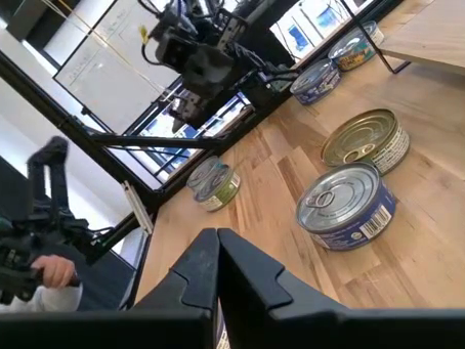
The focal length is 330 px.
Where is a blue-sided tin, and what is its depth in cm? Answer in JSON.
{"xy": [318, 81], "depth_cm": 56.7}
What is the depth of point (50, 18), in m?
2.423
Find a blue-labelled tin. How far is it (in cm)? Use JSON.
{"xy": [347, 204], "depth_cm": 29.9}
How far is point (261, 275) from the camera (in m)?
0.072
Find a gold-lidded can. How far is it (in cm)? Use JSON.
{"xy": [370, 139], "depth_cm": 34.6}
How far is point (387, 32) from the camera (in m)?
0.567
